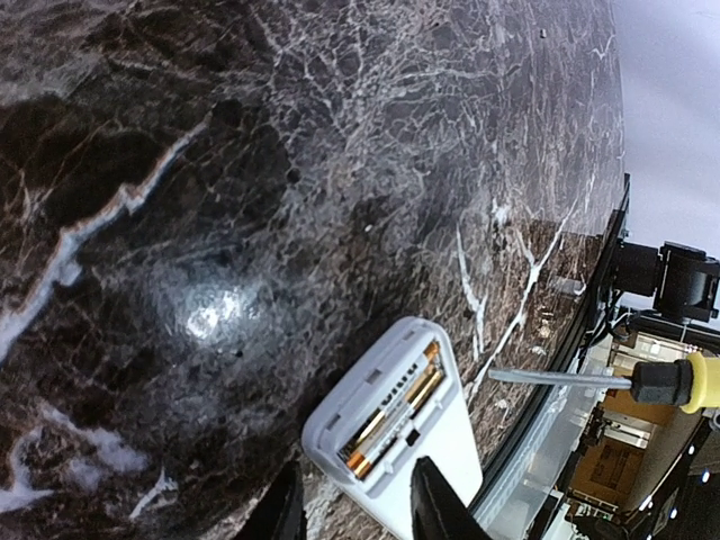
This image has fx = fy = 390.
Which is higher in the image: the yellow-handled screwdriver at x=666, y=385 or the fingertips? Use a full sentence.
The yellow-handled screwdriver at x=666, y=385 is higher in the image.
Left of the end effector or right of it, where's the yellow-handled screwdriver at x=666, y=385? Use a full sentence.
To line up with the yellow-handled screwdriver at x=666, y=385, the gripper must shift right.
